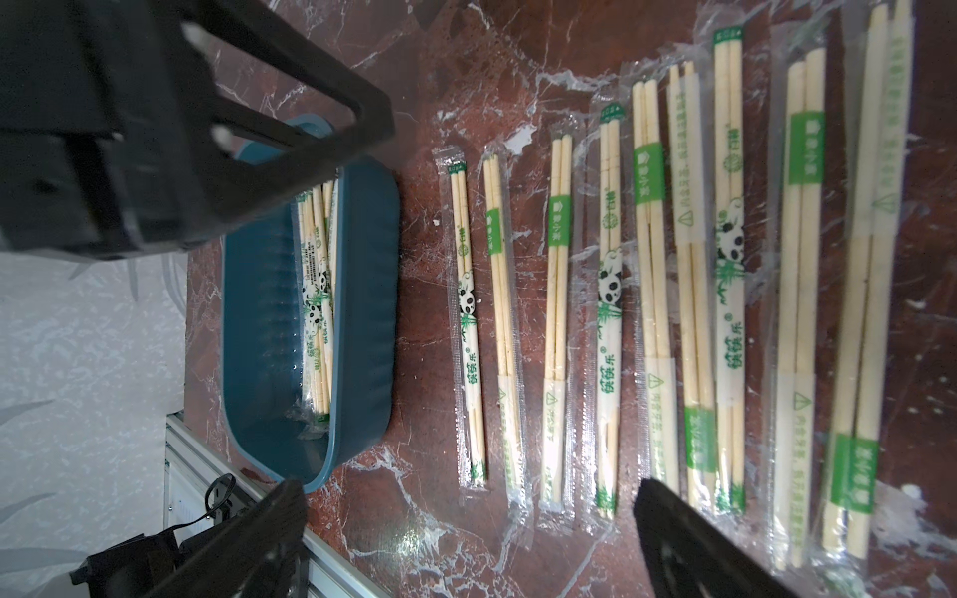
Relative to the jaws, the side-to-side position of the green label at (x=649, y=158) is 3 in to the right.
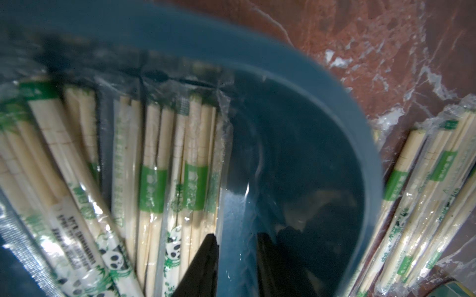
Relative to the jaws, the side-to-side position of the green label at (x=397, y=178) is 5 in to the right.
